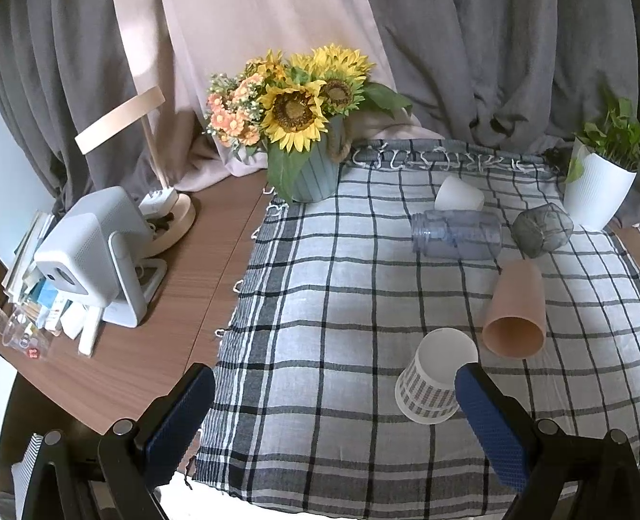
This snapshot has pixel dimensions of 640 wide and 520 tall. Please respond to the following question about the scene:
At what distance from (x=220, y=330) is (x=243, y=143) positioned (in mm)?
253

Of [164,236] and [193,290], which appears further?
[164,236]

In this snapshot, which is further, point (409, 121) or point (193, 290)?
point (409, 121)

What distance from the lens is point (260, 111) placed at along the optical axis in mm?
333

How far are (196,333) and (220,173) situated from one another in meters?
0.436

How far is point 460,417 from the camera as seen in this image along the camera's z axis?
0.245 meters

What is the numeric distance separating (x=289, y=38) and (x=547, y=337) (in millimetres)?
641

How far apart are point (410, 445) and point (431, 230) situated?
0.257 meters

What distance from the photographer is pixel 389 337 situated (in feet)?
1.069

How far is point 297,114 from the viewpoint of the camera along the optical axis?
35.0cm

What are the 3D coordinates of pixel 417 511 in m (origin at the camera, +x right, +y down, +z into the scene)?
(0.088, 0.233, 0.187)

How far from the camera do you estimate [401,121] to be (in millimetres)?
569

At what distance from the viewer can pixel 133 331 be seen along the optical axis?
0.397 metres

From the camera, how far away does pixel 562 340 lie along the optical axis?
0.885 feet

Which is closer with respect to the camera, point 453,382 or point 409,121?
point 453,382

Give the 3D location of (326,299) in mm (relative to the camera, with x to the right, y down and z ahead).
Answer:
(9, 51, 378)

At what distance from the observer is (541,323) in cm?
23.0

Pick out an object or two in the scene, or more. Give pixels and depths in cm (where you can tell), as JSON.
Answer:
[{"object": "white plant pot", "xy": [596, 192]}, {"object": "sunflower vase", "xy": [305, 173]}, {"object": "small white cup", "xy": [458, 195], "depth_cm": 40.8}, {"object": "clear bluish cup", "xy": [458, 234]}, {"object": "checked band", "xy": [434, 378]}, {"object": "checked cloth", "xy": [338, 321], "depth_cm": 35.2}]
